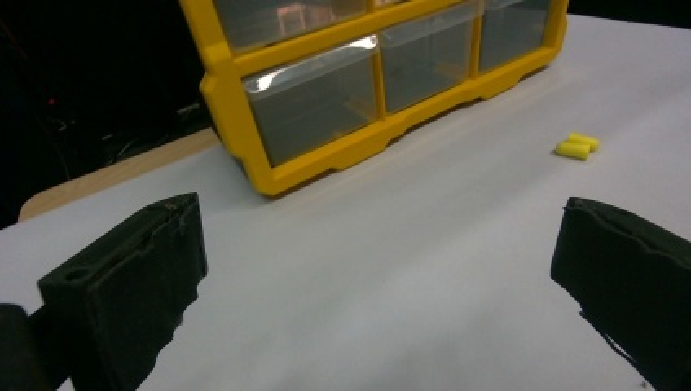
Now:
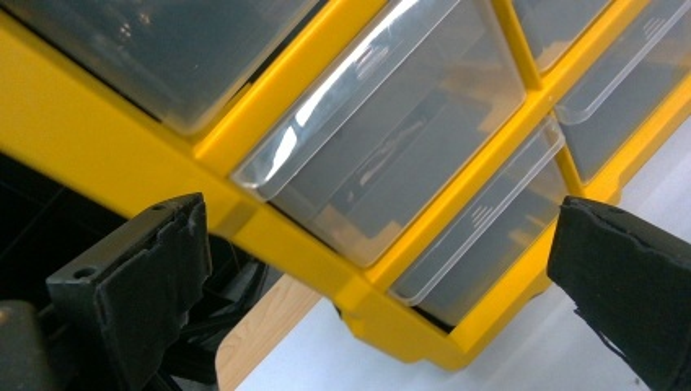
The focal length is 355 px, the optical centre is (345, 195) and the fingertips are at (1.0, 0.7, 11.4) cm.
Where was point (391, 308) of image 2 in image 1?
[239, 90]
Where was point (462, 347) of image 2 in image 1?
[273, 176]
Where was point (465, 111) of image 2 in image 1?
out of view
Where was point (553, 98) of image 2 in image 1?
[379, 23]
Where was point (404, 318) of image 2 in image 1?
[245, 108]
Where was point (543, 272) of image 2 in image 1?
[342, 153]
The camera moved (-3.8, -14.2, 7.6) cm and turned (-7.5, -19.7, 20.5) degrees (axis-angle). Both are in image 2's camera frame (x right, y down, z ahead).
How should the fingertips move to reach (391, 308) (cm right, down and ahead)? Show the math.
In image 1: (239, 90)
Lens distortion: small
Corrected for the turn = (239, 90) rotated by (7.5, 19.7, -20.5) degrees = (323, 68)
Shift in y = 68 - 308 = -240 px
Pixels from centre = 68 - 195 = -127 px
Depth = (focal length * move down - pixels from centre * move ahead) / shift = (355 * (-14.2) - (-127) * 7.6) / (-240) = (-5041 - (-965.2)) / (-240) = -4075.8 / (-240) = 17.0 cm
Right of the camera = (x - centre x) * depth / focal length = (391 - 345) * 17.0 / 355 = 2.2 cm
Down from the camera = (y - centre y) * depth / focal length = (308 - 195) * 17.0 / 355 = 5.4 cm
From the fingertips = (right, down, depth) - fingertips = (2.2, 5.4, 17.0) - (1.0, 0.7, 11.4) = (1.2, 4.7, 5.6) cm
Would closing now pinch that exact spot? no
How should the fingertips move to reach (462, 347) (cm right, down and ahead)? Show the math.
In image 1: (273, 176)
Lens distortion: small
Corrected for the turn = (273, 176) rotated by (7.5, 19.7, -20.5) degrees = (383, 135)
Shift in y = 135 - 347 = -212 px
Pixels from centre = 135 - 195 = -60 px
Depth = (focal length * move down - pixels from centre * move ahead) / shift = (355 * (-14.2) - (-60) * 7.6) / (-212) = (-5041 - (-456)) / (-212) = -4585 / (-212) = 21.6 cm
Right of the camera = (x - centre x) * depth / focal length = (462 - 345) * 21.6 / 355 = 7.1 cm
Down from the camera = (y - centre y) * depth / focal length = (347 - 195) * 21.6 / 355 = 9.2 cm
From the fingertips = (right, down, depth) - fingertips = (7.1, 9.2, 21.6) - (1.0, 0.7, 11.4) = (6.1, 8.5, 10.2) cm
Would closing now pinch that exact spot? no
